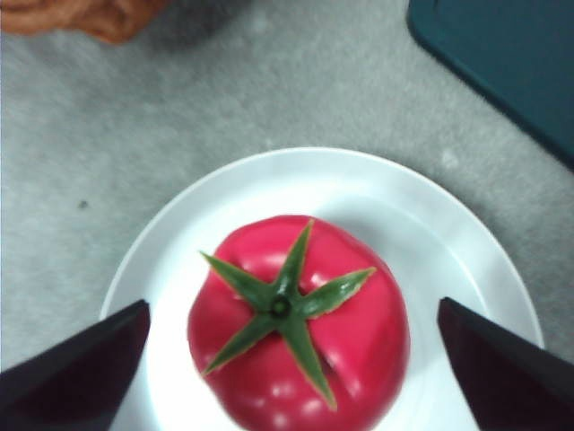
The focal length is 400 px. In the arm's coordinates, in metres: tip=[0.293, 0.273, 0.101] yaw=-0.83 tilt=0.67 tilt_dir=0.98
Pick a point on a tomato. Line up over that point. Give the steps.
Tomato: pixel (300, 323)
Where the gripper would land: (297, 311)
Error right in the picture ≈ 0.001 m
Error up in the picture ≈ -0.004 m
Picture right, in the arm's axes = (cos(yaw), sin(yaw)) = (cos(-0.83), sin(-0.83)) = (0.675, -0.738)
Picture up, in the arm's axes = (-sin(yaw), cos(yaw)) = (0.738, 0.675)
Move = error right × picture right + error up × picture up = 0.001 × (0.675, -0.738) + (-0.004) × (0.738, 0.675) = (-0.002, -0.003) m
Target = tip + move = (0.293, 0.273) + (-0.002, -0.003) = (0.291, 0.270) m
Distance to move = √((-0.002)² + (-0.003)²) = 0.004 m
Lined up to begin with (within 0.02 m)? 0.004 < 0.02, so yes
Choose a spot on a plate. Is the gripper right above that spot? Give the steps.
Plate: pixel (449, 233)
Where the gripper would land: (297, 311)
Error right in the picture ≈ 0.058 m
Error up in the picture ≈ 0.035 m
Picture right, in the arm's axes = (cos(yaw), sin(yaw)) = (cos(-0.83), sin(-0.83)) = (0.675, -0.738)
Picture up, in the arm's axes = (-sin(yaw), cos(yaw)) = (0.738, 0.675)
Move = error right × picture right + error up × picture up = 0.058 × (0.675, -0.738) + 0.035 × (0.738, 0.675) = (0.065, -0.019) m
Target = tip + move = (0.293, 0.273) + (0.065, -0.019) = (0.358, 0.254) m
Distance to move = √(0.065² + (-0.019)²) = 0.068 m
Lined up (within 0.02 m)? 0.068 ≥ 0.02, so no
